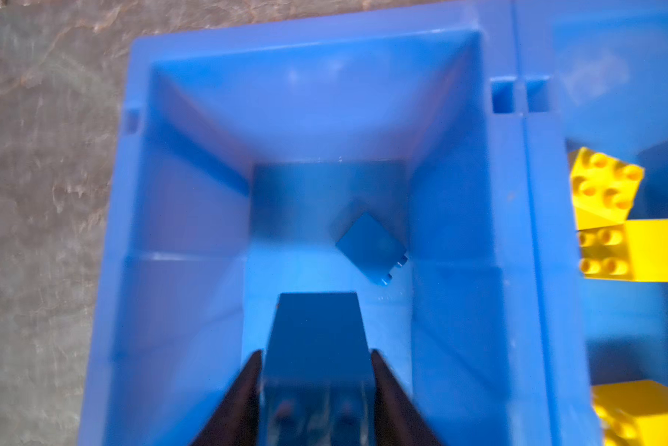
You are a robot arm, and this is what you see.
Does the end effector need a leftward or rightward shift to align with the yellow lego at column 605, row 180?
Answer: My answer: right.
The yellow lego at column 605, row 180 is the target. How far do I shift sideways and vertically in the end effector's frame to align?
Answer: It's 6.4 in to the right and 1.8 in up.
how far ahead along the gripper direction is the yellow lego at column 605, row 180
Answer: Roughly 2.7 in.
